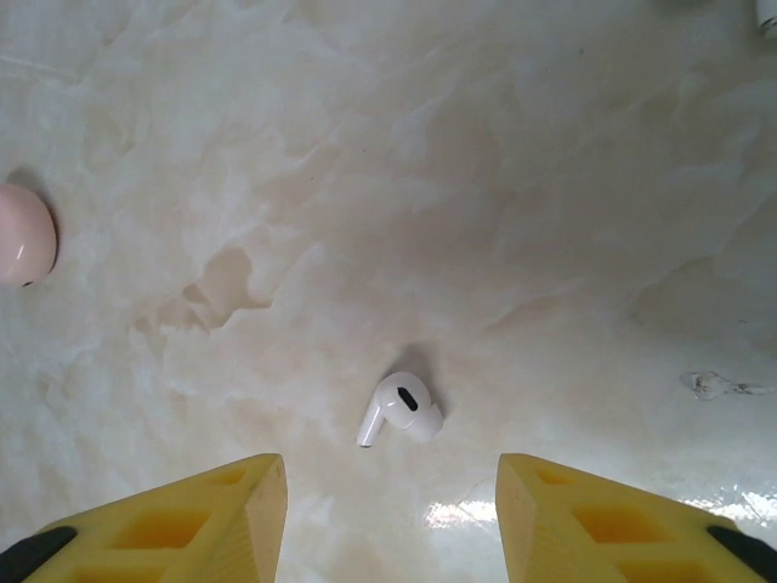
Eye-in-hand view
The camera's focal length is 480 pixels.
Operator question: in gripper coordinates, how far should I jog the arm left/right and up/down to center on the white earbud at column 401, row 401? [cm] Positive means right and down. [+0.3, +2.0]
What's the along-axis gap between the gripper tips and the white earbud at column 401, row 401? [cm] 5.0
